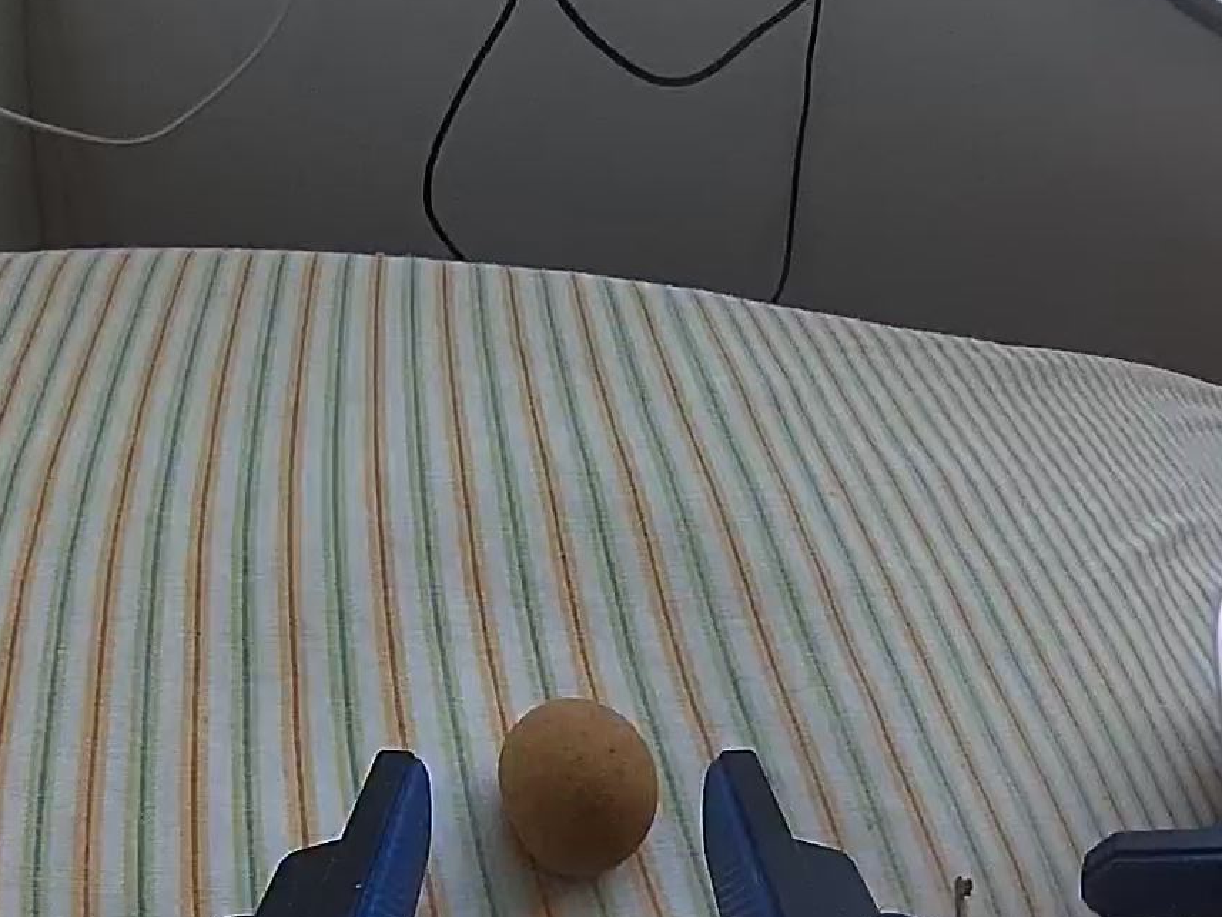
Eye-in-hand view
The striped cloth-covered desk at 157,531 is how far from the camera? 0.157 m
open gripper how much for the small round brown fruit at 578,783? 0.025 m
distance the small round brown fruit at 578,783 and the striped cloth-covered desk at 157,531 0.095 m
